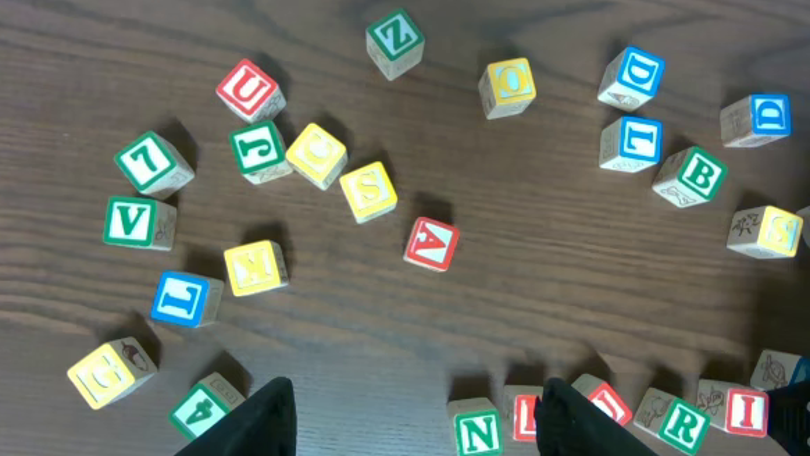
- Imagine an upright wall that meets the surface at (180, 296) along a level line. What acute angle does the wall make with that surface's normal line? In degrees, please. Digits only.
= 0
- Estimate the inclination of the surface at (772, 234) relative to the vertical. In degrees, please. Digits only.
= 88
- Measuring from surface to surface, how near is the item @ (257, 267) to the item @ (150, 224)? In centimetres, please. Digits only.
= 4.3
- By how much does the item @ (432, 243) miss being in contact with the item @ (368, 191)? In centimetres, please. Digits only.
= 1.7
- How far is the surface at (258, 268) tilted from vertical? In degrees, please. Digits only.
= 89
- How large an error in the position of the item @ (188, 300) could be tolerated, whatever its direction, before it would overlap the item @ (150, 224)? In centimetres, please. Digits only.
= 1.7
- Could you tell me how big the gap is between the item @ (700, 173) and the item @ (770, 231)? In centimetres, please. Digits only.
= 3.2
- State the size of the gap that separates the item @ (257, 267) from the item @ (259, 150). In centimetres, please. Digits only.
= 4.2
